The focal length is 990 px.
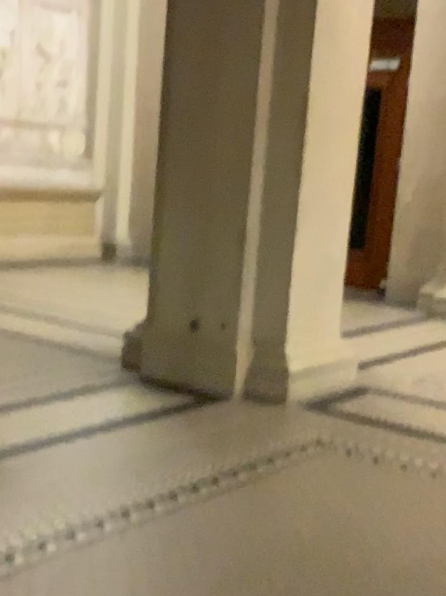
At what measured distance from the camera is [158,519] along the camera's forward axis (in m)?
3.06

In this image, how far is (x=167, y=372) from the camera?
4.94 meters

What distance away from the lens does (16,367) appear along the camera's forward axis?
483cm

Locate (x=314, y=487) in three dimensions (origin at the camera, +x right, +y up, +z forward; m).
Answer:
(0.32, -0.67, 3.47)

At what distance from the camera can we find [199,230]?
4968 mm

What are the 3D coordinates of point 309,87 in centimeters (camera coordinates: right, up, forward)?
(42, 101, 480)

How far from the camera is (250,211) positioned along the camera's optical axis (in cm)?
490

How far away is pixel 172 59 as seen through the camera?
16.4ft

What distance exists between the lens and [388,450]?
398 centimetres

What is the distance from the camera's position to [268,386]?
481cm

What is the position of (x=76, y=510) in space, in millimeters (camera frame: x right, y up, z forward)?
(-464, -670, 3089)

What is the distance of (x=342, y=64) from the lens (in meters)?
4.92
